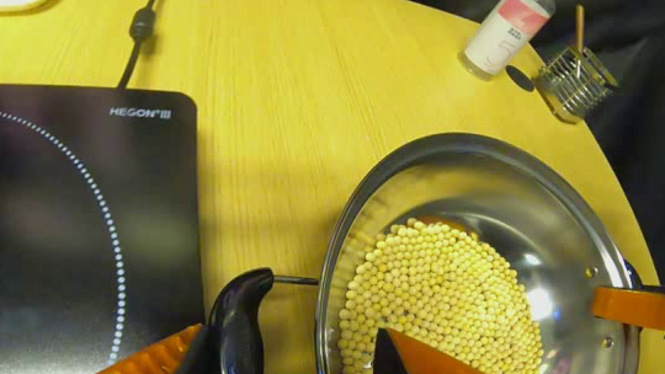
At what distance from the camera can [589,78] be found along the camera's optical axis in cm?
43.5

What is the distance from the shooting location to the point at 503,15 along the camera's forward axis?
38.2 cm

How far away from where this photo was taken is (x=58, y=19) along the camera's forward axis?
0.792ft

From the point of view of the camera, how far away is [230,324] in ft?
0.41

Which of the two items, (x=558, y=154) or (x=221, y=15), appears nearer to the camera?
(x=221, y=15)

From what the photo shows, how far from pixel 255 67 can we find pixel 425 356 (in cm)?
27.3

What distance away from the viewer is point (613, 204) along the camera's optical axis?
445 mm

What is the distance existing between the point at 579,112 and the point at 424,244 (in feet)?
1.36

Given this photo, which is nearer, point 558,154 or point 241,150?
point 241,150

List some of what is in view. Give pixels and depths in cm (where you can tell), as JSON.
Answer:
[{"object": "pink label", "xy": [519, 17], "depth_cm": 37.0}, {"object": "yellow wooden table", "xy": [274, 67], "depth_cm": 31.5}, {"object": "shiny round steel pot", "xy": [483, 214], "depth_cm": 26.1}, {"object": "small wire basket", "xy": [576, 81]}]

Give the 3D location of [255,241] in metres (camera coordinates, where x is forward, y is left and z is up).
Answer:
(0.229, 0.046, -0.037)

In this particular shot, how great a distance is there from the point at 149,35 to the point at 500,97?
0.40 meters

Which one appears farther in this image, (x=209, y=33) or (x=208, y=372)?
(x=209, y=33)

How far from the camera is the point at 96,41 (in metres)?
0.25

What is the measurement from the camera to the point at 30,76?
209mm

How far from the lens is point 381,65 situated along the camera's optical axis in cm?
38.0

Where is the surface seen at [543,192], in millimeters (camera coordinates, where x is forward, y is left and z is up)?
(255, -152, -6)

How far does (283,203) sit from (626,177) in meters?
0.81
